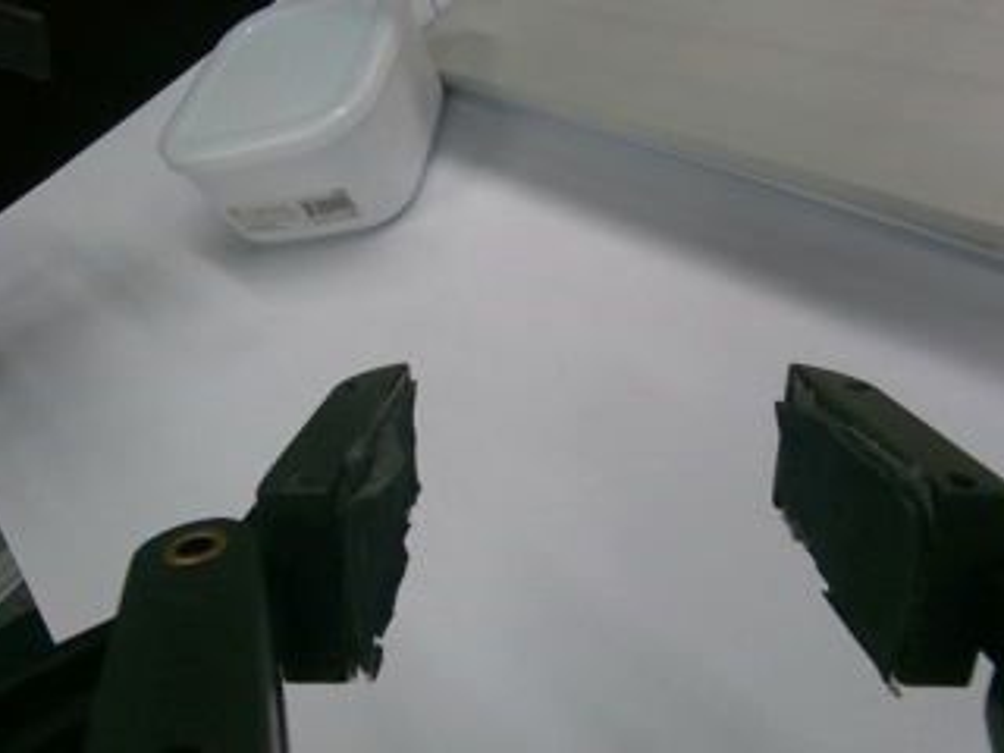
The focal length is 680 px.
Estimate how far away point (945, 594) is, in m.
0.070
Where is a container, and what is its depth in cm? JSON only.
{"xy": [302, 120], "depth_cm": 28.7}
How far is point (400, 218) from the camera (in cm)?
33.4
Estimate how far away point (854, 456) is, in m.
0.082
